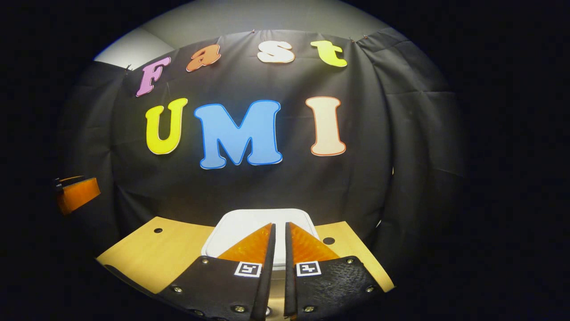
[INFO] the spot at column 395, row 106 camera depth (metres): 0.55
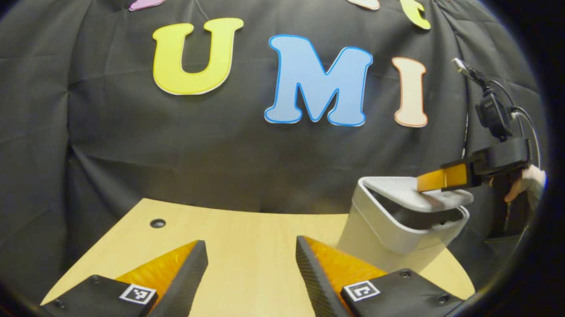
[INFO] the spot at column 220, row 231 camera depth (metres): 0.62
